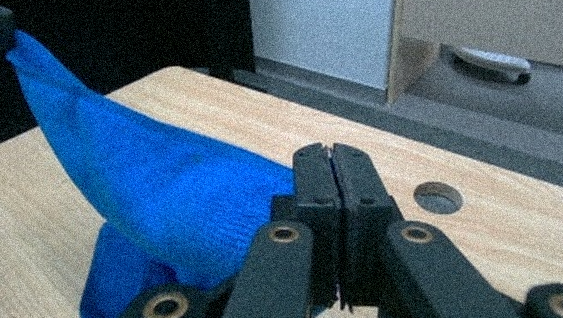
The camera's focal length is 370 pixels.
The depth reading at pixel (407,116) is 5.1 feet.
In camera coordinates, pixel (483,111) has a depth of 5.0 feet.
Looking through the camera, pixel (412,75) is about 5.7 feet away.
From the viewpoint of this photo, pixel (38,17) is 3.9 feet away.
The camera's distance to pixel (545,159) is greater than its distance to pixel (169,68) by 1.8 feet.
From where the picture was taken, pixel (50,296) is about 1.1 feet away.
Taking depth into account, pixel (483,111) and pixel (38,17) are 5.6 feet apart.
